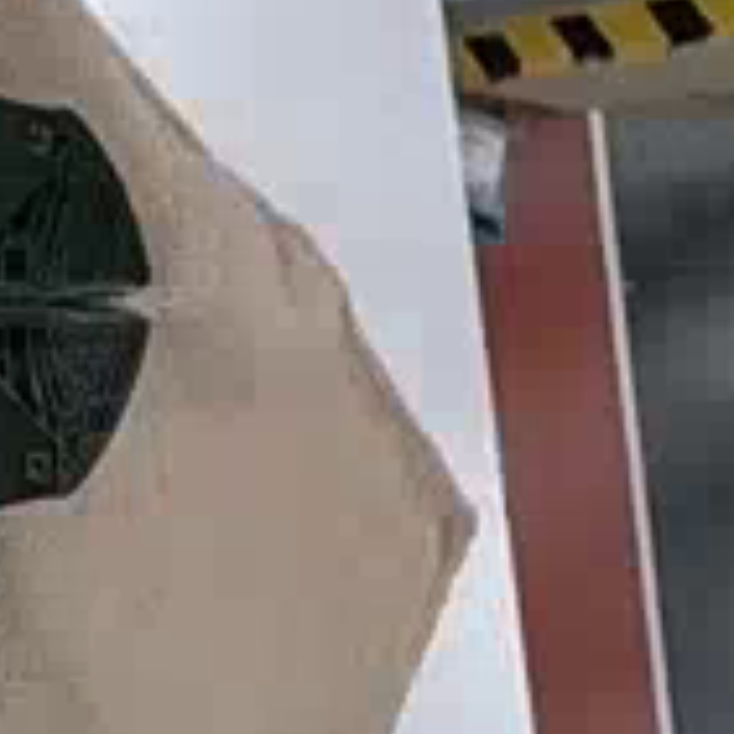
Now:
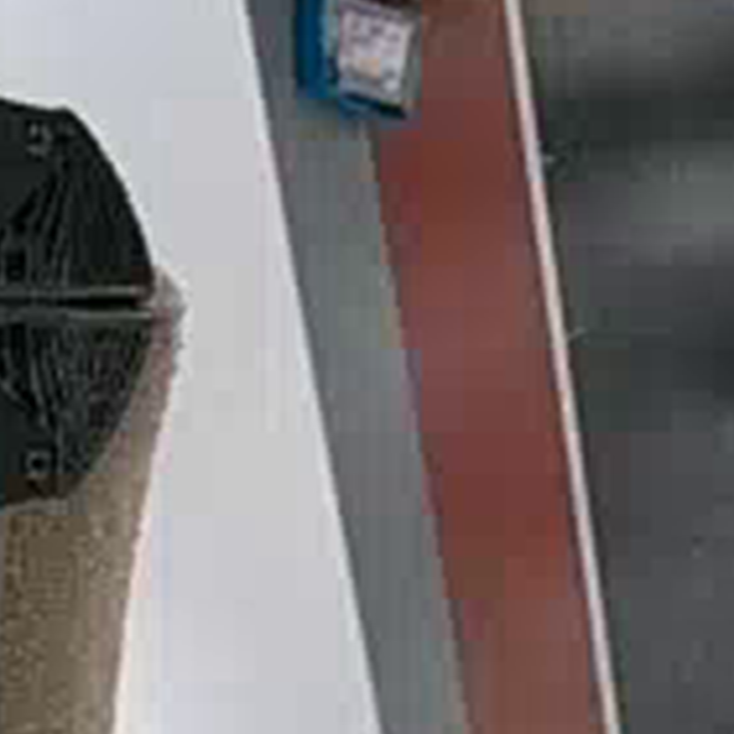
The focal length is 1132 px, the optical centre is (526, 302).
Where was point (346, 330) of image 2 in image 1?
hidden
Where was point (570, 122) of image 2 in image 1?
[649, 252]
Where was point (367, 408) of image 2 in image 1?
hidden
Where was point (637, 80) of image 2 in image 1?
[714, 213]
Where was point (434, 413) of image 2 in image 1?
[514, 543]
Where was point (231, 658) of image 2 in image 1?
out of view
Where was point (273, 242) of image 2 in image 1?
[466, 273]
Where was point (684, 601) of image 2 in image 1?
out of view
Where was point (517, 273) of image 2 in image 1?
[598, 400]
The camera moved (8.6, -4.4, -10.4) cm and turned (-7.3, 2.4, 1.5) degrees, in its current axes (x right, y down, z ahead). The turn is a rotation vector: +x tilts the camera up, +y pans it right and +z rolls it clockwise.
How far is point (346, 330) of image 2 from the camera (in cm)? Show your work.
In image 1: hidden, so can't triangulate
Estimated depth ≈ 218.2 cm
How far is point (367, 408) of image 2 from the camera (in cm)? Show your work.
In image 1: hidden, so can't triangulate
Estimated depth ≈ 223.1 cm
